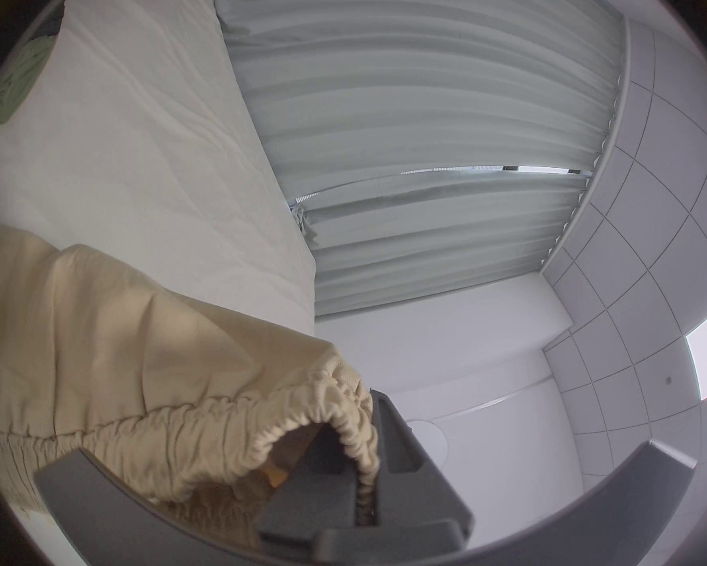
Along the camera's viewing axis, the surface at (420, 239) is 1.51 m out.
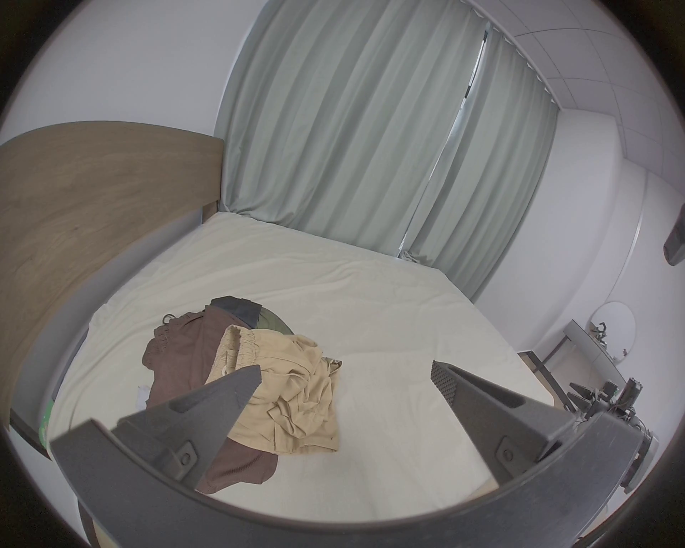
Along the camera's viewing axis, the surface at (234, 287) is 0.58 m out.
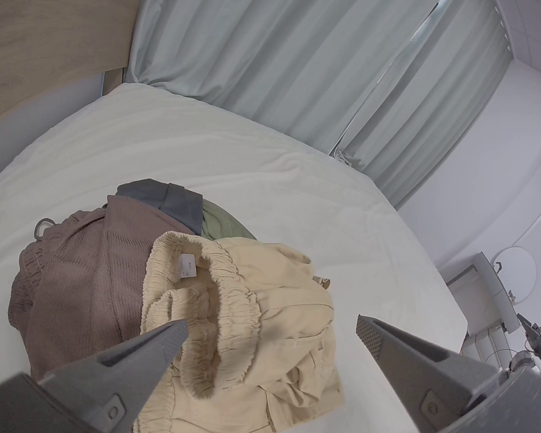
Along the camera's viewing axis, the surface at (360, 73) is 0.93 m out.
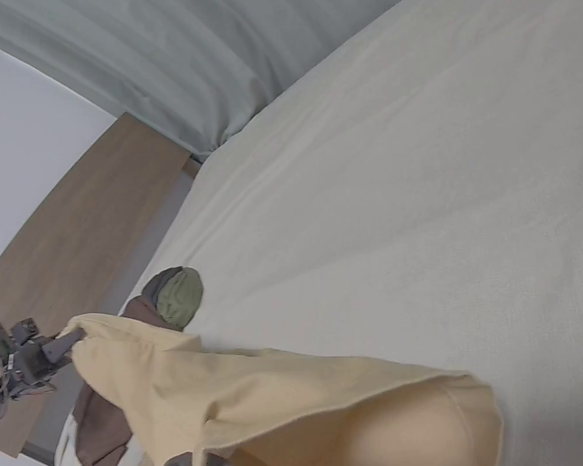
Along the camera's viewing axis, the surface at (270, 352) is 0.30 m out.
